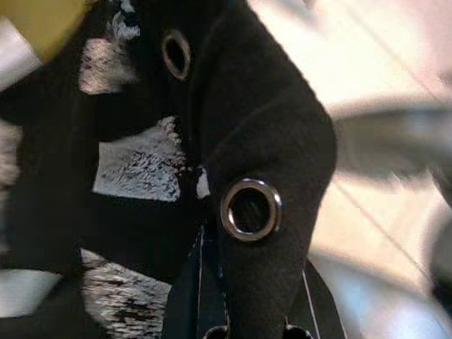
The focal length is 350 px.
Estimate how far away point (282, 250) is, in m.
0.067
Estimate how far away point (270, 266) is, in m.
0.067
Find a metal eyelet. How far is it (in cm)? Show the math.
Position in the image: (255, 192)
Edge pixels: (223, 223), (279, 195)
Apparent span = √((279 - 223)² + (223 - 195)²) = 63 px
Physical span ≈ 1.3 cm
Depth = focal length × physical span / apparent span = 350 × 1.3 / 63 = 7.2 cm
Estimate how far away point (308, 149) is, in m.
0.070
